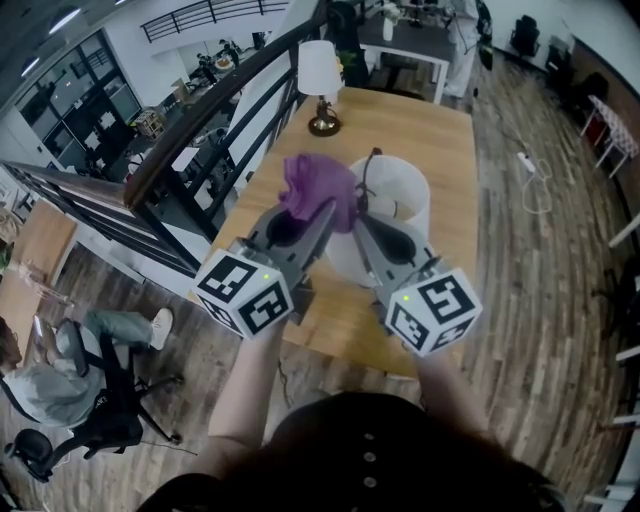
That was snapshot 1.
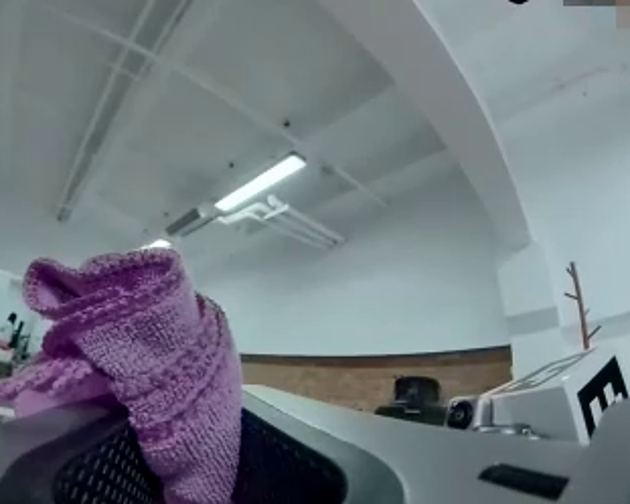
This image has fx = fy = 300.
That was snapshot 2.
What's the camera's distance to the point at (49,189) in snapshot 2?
Roughly 3.72 meters.
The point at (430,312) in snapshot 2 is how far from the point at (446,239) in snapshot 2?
Around 0.75 meters, point to point.
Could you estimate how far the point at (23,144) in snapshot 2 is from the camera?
The point at (23,144) in snapshot 2 sits about 2.72 meters away.
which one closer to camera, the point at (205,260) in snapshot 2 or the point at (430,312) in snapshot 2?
That would be the point at (430,312) in snapshot 2.
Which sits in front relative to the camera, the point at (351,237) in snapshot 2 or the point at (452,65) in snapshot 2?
That's the point at (452,65) in snapshot 2.
